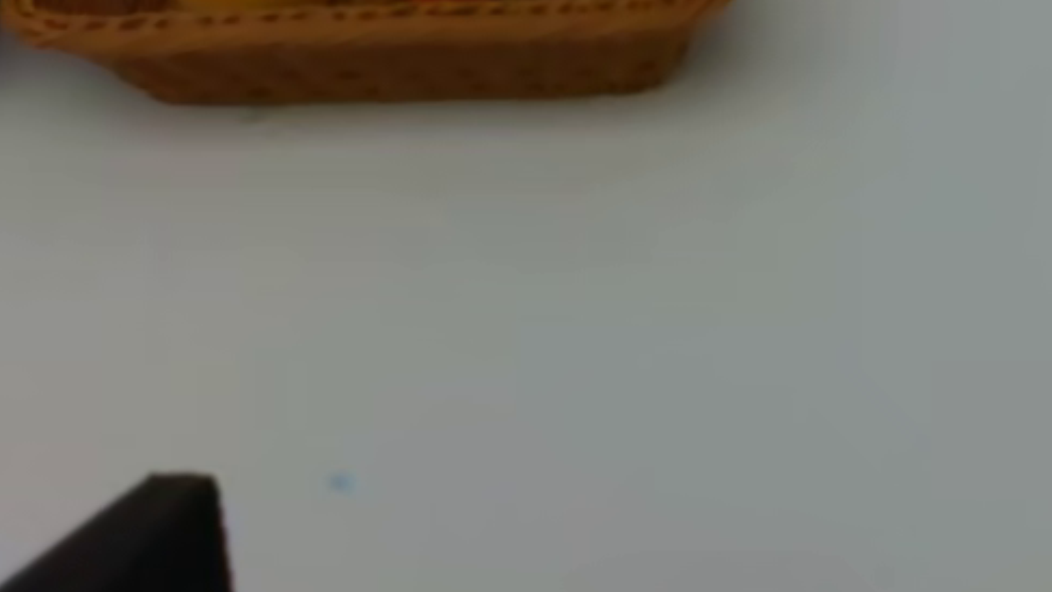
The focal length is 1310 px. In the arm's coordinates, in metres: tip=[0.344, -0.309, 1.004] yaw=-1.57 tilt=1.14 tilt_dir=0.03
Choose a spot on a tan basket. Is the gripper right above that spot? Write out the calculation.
Tan basket: pixel (396, 46)
Where the gripper would land: below the picture
Error right in the picture ≈ -0.109 m
Error up in the picture ≈ 0.334 m
Picture right, in the arm's axes = (cos(yaw), sin(yaw)) = (cos(-1.57), sin(-1.57)) = (0.001, -1.000)
Picture up, in the arm's axes = (-sin(yaw), cos(yaw)) = (1.000, 0.001)
Move = error right × picture right + error up × picture up = -0.109 × (0.001, -1.000) + 0.334 × (1.000, 0.001) = (0.334, 0.109) m
Goal = tip + move = (0.344, -0.309) + (0.334, 0.109) = (0.678, -0.200) m
Distance to move = √(0.334² + 0.109²) = 0.351 m
Lined up (within 0.02 m)? 0.351 ≥ 0.02, so no
